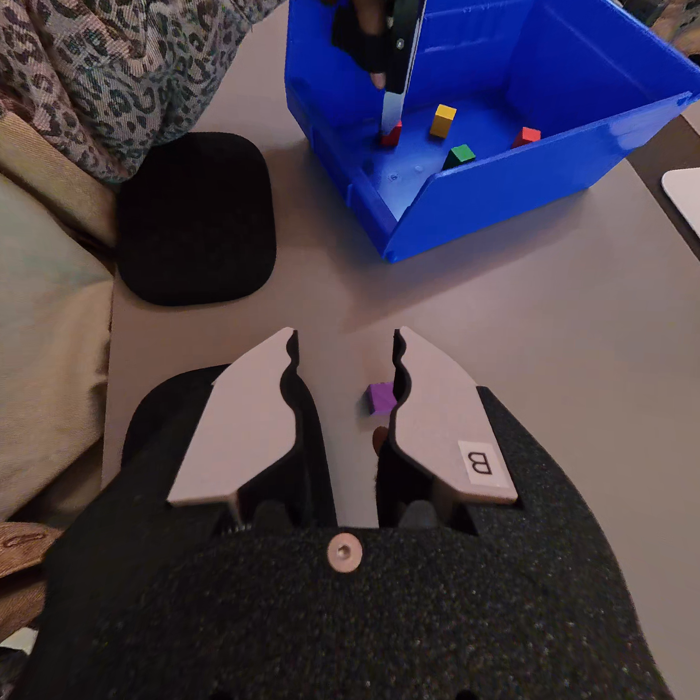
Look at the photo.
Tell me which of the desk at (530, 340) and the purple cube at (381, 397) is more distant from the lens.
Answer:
desk
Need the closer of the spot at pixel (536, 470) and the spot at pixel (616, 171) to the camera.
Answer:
spot at pixel (536, 470)
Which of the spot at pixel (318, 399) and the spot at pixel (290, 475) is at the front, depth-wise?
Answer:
spot at pixel (290, 475)
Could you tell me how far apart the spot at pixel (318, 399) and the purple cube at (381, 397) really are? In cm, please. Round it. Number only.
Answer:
5
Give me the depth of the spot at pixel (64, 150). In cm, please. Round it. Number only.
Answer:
21
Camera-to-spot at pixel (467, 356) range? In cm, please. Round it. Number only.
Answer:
25
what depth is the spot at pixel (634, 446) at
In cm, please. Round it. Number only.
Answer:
23
